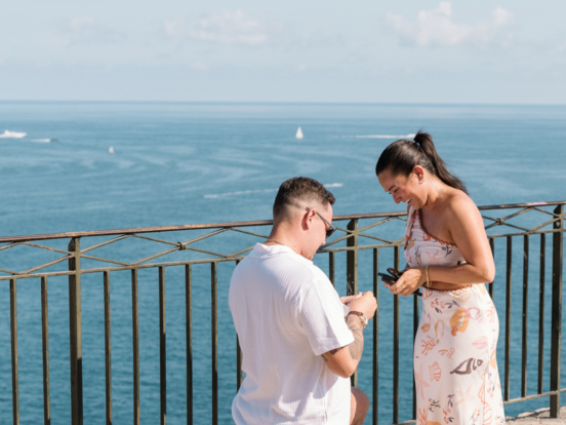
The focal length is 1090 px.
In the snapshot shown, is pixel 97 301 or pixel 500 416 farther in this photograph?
pixel 97 301

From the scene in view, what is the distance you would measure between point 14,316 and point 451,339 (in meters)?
1.78

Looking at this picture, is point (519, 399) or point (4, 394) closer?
point (519, 399)

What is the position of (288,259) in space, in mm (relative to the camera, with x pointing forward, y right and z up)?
(4125, 26, -176)

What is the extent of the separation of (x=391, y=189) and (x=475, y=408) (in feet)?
3.34

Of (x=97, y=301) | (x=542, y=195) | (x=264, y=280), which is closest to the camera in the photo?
(x=264, y=280)

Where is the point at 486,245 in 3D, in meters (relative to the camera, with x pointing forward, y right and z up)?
(4.56, 0.86, -0.14)

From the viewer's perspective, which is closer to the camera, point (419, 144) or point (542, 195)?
point (419, 144)

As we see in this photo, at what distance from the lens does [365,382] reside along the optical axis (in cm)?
2530

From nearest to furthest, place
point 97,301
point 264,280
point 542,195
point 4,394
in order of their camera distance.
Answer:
point 264,280 → point 4,394 → point 97,301 → point 542,195

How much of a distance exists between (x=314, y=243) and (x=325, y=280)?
0.20 m

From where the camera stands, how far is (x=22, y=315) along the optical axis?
4847 cm

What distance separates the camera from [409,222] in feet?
15.7

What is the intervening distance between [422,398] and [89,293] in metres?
46.5

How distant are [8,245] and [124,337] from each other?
38.4 metres

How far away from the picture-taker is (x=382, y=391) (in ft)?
69.4

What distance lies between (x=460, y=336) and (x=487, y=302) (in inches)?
7.3

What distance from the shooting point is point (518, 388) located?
994 inches

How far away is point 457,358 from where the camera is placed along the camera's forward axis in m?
4.63

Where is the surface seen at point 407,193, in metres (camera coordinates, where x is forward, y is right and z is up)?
(4.58, 0.52, 0.08)

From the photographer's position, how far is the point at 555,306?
6.66 metres

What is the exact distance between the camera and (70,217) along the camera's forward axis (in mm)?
77603

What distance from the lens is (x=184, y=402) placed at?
3269 centimetres
